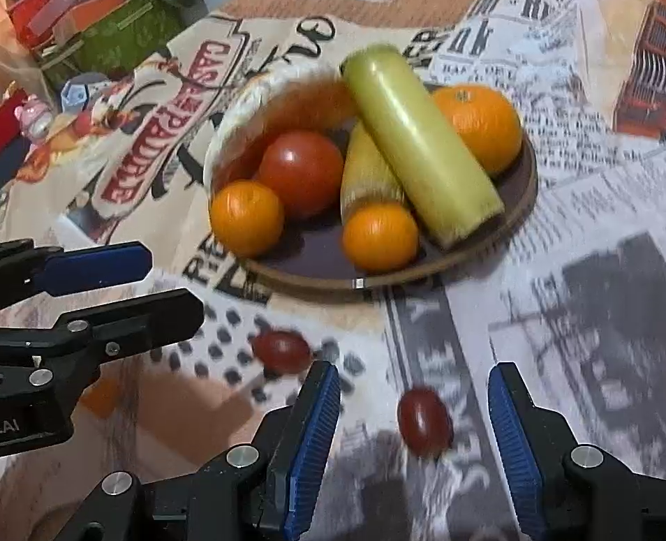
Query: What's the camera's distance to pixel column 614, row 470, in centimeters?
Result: 6.2 centimetres
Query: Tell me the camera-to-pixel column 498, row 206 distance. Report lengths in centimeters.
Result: 17.5 centimetres
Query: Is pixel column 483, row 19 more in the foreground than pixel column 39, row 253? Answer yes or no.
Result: no
